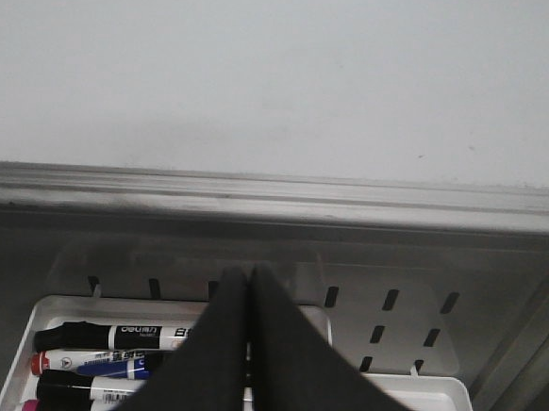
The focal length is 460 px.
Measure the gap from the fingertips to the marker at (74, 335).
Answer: roughly 23.3 centimeters
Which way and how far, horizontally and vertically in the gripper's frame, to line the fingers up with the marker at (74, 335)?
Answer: left 11.4 centimeters, down 13.4 centimeters
